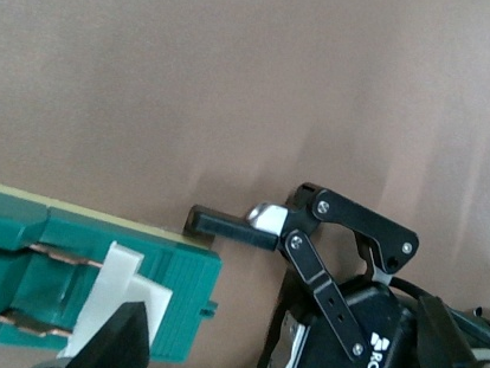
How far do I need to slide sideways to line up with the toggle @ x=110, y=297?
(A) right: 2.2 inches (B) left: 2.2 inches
(B)
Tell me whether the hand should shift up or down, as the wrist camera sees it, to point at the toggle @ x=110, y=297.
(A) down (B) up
(B)
